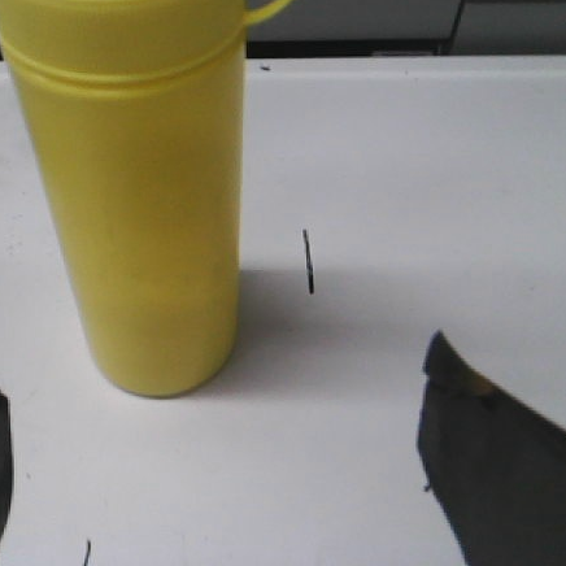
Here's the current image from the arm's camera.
**Question:** The bottle: left or right of the hand?
A. right
B. left
**Answer:** B

**Question:** Would moving the gripper 9 centimetres in its pointing direction leave it still before the bottle?
A. No
B. Yes
**Answer:** A

**Question:** Work out whether, in its camera frame, the gripper shifts up or down to point straight at the bottle.
A. down
B. up
**Answer:** B

